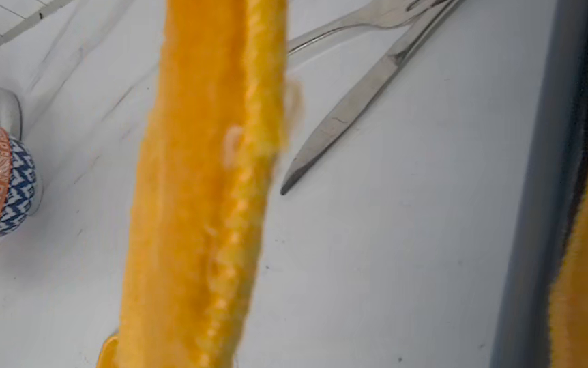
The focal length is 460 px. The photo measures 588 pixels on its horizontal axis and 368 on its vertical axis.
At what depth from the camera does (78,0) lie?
1.611ft

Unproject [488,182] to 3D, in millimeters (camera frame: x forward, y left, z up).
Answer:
(243, -85, -1)

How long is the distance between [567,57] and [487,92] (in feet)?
0.104

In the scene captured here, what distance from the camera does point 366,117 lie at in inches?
11.04

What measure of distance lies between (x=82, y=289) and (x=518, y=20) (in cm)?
35.7

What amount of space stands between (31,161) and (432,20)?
37.7cm

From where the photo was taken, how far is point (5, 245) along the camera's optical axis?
0.484 meters

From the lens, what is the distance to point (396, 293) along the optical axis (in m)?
0.250

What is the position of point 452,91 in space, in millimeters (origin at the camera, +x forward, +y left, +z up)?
(259, -73, 41)

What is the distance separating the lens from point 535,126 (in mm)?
240

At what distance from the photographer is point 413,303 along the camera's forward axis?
0.246 meters

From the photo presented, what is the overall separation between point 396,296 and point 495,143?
81mm

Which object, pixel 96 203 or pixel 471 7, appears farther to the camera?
pixel 96 203

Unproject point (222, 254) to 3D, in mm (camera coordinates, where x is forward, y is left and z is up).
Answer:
(69, 11, -10)

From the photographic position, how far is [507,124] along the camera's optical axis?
24.5 centimetres

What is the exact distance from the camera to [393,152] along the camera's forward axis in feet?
0.879

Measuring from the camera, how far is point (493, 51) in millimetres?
254

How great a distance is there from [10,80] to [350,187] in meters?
0.514

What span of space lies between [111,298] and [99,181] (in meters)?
0.106

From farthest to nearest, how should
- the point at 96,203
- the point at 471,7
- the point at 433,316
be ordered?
the point at 96,203
the point at 471,7
the point at 433,316

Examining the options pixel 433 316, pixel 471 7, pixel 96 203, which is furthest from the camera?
pixel 96 203

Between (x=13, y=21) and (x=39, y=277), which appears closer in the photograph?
(x=39, y=277)
